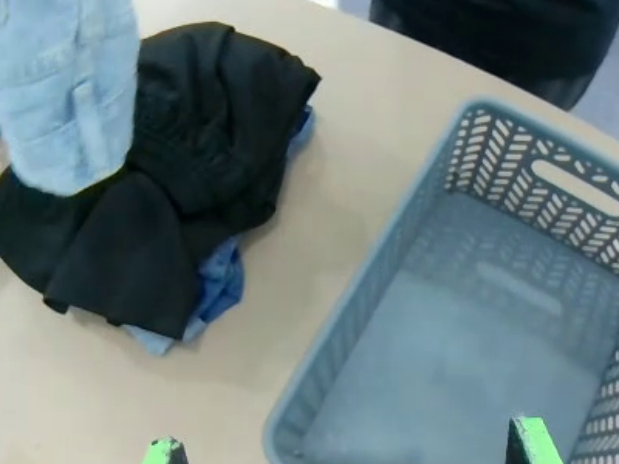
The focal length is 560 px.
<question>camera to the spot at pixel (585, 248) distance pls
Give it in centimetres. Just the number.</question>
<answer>46.2</answer>
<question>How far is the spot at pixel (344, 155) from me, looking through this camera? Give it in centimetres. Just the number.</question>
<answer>53.0</answer>
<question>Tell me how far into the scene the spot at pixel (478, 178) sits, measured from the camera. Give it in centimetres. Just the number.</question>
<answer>47.5</answer>
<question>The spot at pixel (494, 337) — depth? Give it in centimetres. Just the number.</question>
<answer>44.4</answer>
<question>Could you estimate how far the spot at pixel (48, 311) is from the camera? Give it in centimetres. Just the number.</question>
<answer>47.5</answer>
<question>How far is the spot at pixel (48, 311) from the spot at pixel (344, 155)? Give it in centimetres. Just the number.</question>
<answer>31.0</answer>
